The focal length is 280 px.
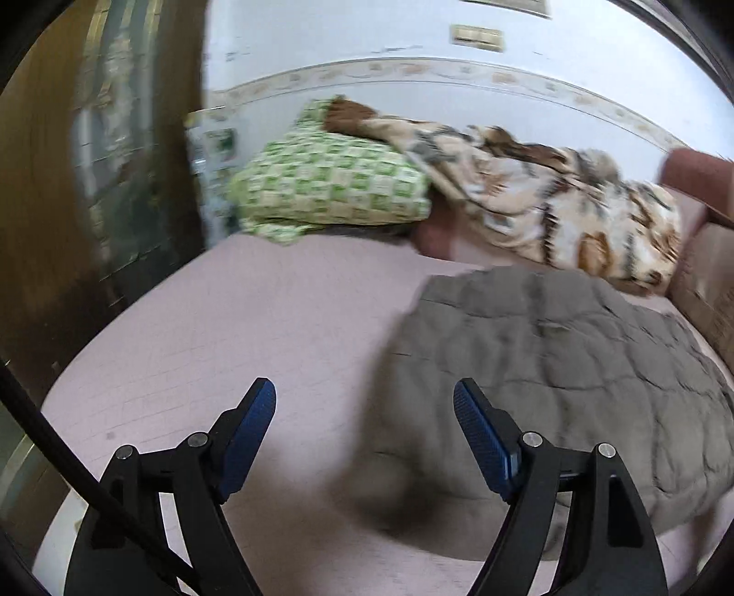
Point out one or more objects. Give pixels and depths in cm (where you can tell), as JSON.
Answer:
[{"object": "grey quilted garment", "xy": [551, 358], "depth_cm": 19.8}, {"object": "brown patterned blanket", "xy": [551, 202], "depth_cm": 54.8}, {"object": "green checked pillow", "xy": [330, 188], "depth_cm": 59.0}, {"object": "dark wooden cabinet", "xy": [69, 206]}, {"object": "pink bed sheet", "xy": [253, 321], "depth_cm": 39.9}]

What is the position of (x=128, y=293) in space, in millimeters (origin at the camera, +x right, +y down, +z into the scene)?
(-795, -44, 697)

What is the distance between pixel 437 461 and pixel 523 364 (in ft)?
0.372

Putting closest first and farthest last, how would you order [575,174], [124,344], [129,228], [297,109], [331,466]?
[331,466]
[124,344]
[575,174]
[129,228]
[297,109]

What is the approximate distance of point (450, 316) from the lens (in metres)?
0.262

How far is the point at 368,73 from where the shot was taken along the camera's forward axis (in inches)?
28.28

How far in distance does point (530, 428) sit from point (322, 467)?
0.550 ft

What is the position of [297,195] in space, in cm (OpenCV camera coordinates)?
(-16.3, -26.3, 61.8)

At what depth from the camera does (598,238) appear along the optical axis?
509mm

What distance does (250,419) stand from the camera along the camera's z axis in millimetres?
84

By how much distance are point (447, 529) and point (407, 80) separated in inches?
41.61

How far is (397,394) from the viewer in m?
0.184

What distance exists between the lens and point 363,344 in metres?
0.360

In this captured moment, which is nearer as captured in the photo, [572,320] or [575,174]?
[572,320]

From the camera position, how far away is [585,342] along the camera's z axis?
202mm

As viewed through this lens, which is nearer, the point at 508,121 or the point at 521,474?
the point at 521,474

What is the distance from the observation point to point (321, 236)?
693 mm

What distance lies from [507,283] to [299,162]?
55.5 cm
